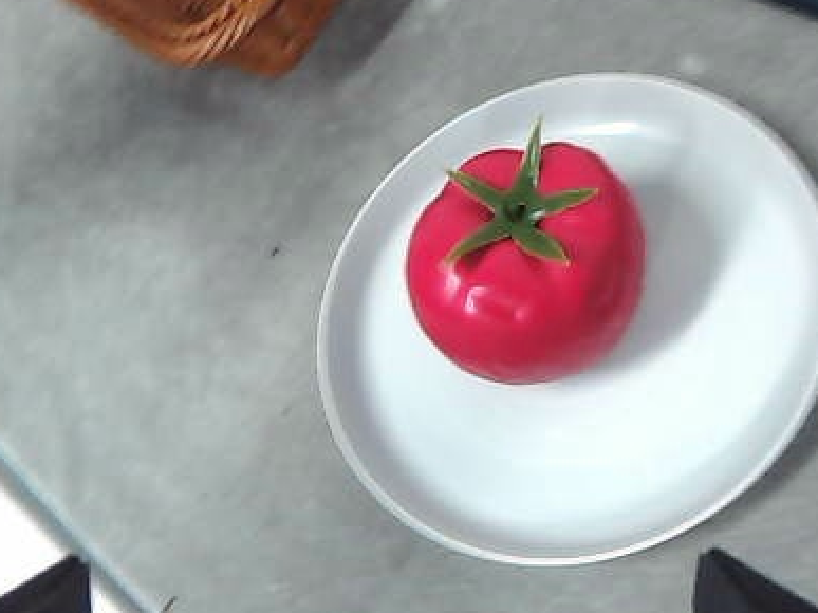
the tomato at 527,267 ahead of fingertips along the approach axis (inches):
7.0
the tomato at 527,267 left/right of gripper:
right
